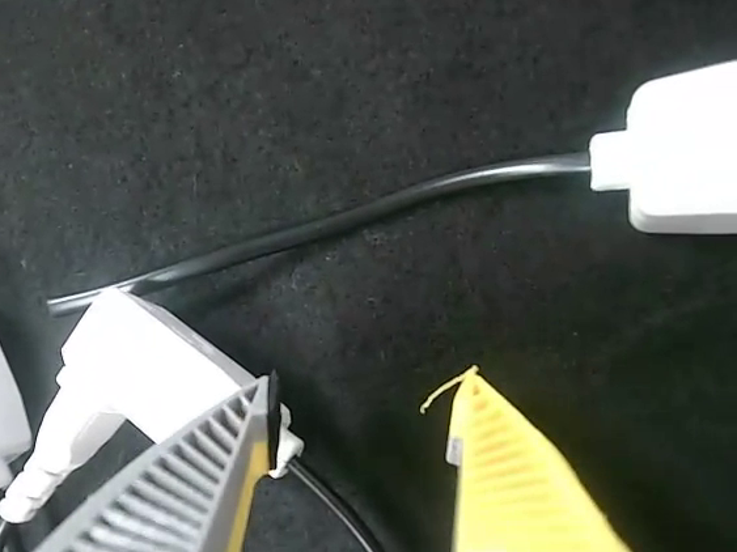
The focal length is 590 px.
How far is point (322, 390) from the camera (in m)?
0.147
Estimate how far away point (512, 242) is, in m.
0.139
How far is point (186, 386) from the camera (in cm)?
13.6
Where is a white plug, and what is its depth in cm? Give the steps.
Pixel: (674, 155)
Edges: (663, 77), (663, 232)
Size in the image = 232 − 77 = 155 px
Physical size ≈ 3.0 cm
Depth = focal length × physical size ÷ size in the image = 590 × 3.0 ÷ 155 = 11.4 cm
